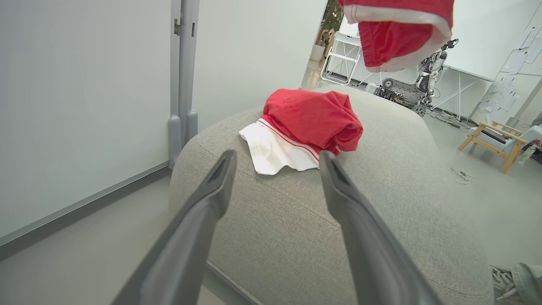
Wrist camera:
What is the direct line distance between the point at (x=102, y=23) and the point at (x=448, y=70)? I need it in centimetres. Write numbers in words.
three hundred eighty-nine centimetres
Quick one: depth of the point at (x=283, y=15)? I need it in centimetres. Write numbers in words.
ninety-one centimetres
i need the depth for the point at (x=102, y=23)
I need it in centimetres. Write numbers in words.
thirty-eight centimetres
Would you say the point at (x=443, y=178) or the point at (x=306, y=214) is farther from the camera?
the point at (x=443, y=178)
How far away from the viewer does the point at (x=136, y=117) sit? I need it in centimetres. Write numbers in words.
fifty-two centimetres
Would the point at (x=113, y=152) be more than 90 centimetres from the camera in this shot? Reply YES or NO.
NO
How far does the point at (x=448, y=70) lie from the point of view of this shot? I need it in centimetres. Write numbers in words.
two hundred eighty-nine centimetres
